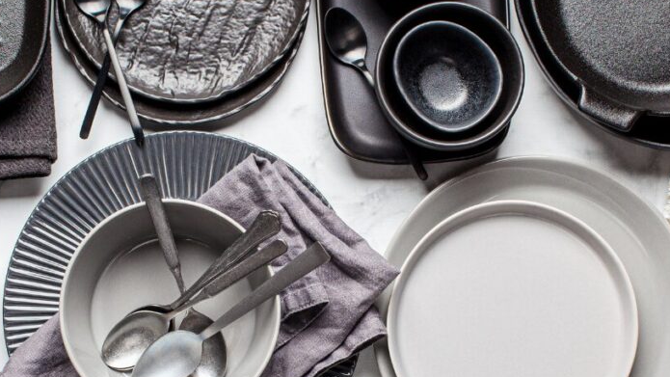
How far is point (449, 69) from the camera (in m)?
0.833
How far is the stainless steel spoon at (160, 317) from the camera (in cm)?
79.9
